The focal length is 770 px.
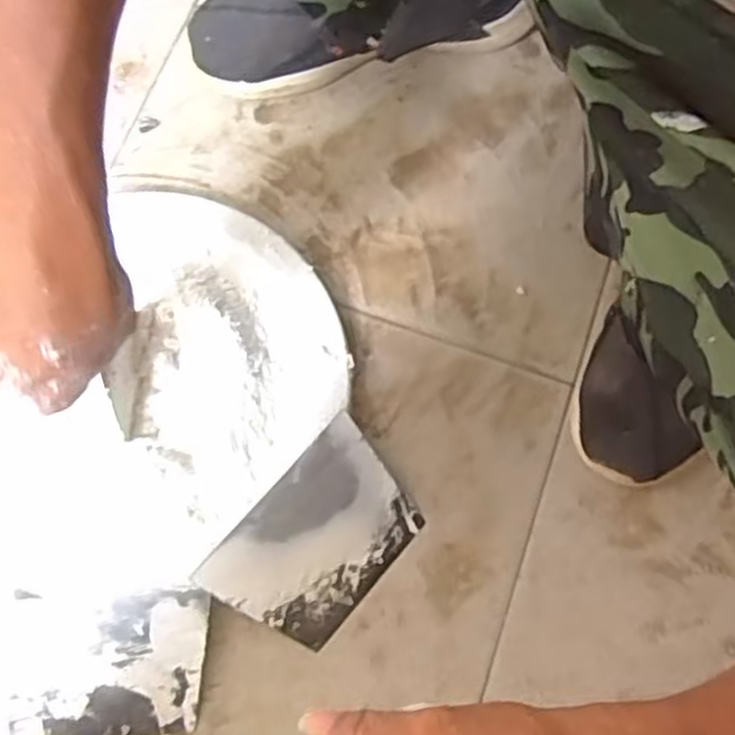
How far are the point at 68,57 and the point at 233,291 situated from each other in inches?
12.27

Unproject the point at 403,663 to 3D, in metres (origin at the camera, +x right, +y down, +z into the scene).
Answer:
(0.025, 0.204, 0.529)

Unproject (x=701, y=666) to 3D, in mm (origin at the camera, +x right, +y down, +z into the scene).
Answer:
(229, 206, 528)

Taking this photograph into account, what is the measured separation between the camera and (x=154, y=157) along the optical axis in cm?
63.4

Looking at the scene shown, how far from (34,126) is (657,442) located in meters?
0.425

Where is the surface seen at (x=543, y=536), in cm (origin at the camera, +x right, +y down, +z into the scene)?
(12.7, 12.1, 55.3)

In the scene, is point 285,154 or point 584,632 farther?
point 285,154

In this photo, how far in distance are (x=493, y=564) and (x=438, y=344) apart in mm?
168

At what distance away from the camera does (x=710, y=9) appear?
0.248 m

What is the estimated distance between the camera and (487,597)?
1.771 ft

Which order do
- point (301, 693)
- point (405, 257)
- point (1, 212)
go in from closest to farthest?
point (1, 212), point (301, 693), point (405, 257)

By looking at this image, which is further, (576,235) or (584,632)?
(576,235)

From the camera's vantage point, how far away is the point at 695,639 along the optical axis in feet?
1.754

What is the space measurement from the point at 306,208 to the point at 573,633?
1.246ft

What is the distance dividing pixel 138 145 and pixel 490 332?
328 mm

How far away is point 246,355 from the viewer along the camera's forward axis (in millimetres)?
552

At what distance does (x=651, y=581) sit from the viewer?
547 millimetres

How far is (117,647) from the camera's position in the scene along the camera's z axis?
20.10 inches

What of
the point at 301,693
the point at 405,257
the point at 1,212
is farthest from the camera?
the point at 405,257

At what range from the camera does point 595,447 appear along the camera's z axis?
53.6cm

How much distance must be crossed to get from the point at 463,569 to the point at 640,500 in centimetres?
13.9

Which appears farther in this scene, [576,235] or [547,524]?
[576,235]

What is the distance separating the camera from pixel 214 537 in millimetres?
534
